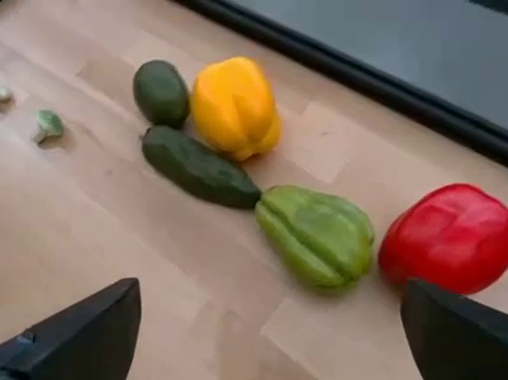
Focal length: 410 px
In the camera image, is the red pepper at (450, 238) up or down from the yellow pepper at (234, 107)?
down
What horizontal direction, left or right, takes the yellow pepper at (234, 107) to the light green squash at (318, 233) in this picture?
right
Which object is farther from the gripper's fingertips in 3D space, the avocado at (161, 93) or the dark cucumber at (199, 165)?
the avocado
To place the avocado at (161, 93) at the red pepper at (450, 238), which direction across the image would it travel, left or right?
right
